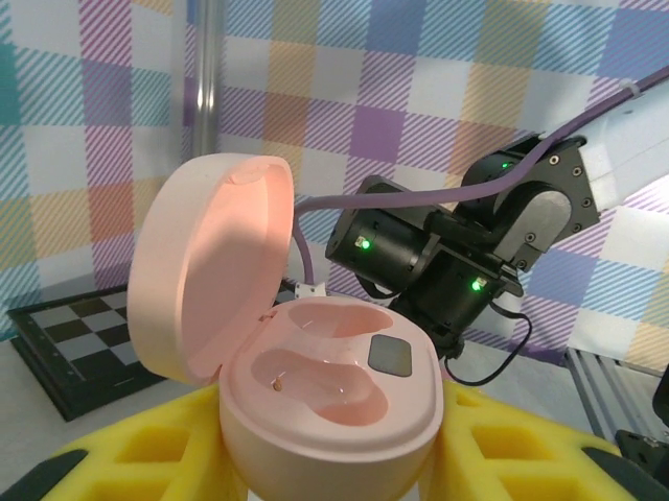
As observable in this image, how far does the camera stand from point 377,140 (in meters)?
0.721

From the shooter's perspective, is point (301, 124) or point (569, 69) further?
point (301, 124)

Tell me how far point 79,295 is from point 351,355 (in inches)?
22.84

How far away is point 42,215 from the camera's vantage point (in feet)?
1.782

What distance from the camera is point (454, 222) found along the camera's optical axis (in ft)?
0.884

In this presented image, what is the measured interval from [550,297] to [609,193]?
0.490 meters

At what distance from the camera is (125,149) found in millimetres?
653

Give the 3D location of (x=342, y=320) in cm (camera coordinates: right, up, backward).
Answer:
(0.3, -1.5, -9.1)

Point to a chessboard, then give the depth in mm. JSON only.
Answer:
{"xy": [73, 334], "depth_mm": 465}

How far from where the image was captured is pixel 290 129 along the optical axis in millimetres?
767

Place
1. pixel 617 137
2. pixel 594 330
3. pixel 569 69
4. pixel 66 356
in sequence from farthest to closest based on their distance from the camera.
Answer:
pixel 594 330 > pixel 569 69 > pixel 66 356 > pixel 617 137

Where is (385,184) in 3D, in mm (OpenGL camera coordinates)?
(38, 45, -275)

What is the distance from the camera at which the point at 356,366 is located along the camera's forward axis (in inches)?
2.85

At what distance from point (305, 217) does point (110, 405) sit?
0.479 m

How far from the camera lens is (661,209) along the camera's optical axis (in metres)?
0.610

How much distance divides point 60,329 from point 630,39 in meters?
0.839

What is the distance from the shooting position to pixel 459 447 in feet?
0.197

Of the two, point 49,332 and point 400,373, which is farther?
point 49,332

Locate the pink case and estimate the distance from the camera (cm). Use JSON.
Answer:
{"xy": [335, 407], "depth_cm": 6.8}
